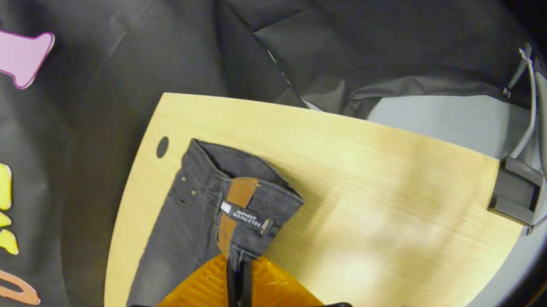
Of point (x=233, y=130) and point (x=115, y=118), the one in front from the camera's view is point (x=233, y=130).
Point (x=323, y=80) and point (x=393, y=61) sit about 35 cm from each other.
The depth at point (x=130, y=177) is 59 cm.
Of point (x=100, y=231) and point (x=323, y=80), nearest the camera position is point (x=100, y=231).
Point (x=258, y=14) sits 64 cm from the camera.
The photo places point (x=393, y=61) at a depth of 76 cm.
Point (x=130, y=177) lies at a distance from point (x=233, y=130) of about 45 cm.
